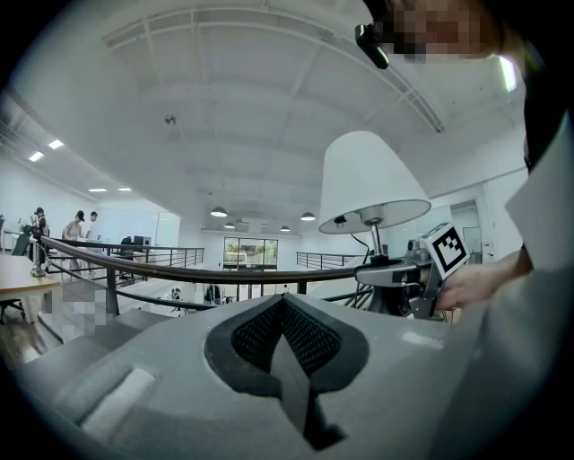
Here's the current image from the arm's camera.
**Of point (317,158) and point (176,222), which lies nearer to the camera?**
point (317,158)

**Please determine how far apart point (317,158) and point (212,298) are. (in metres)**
9.5 meters

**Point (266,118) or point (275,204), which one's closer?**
point (266,118)

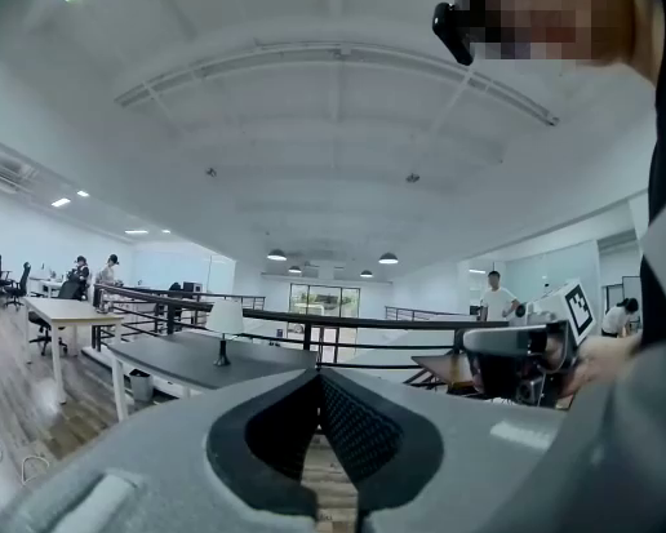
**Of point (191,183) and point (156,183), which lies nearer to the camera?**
point (156,183)

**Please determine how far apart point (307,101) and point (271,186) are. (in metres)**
2.4 meters

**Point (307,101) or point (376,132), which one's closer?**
point (307,101)

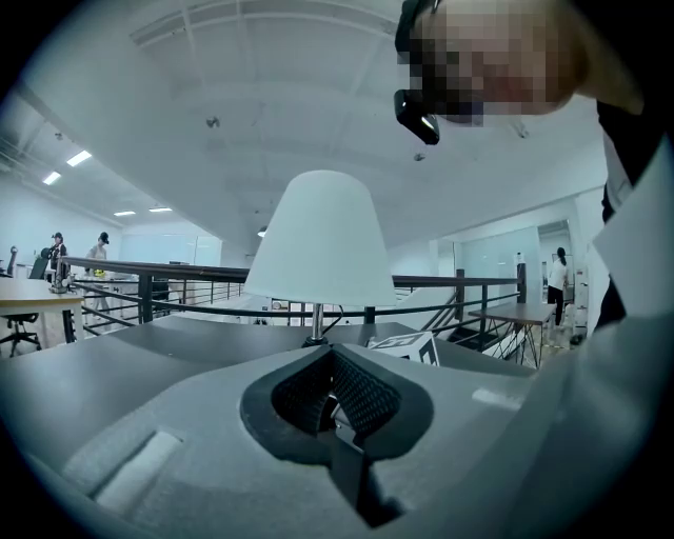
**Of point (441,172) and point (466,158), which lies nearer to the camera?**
point (466,158)

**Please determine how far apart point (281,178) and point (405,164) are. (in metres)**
3.2 meters

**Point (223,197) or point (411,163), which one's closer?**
point (411,163)

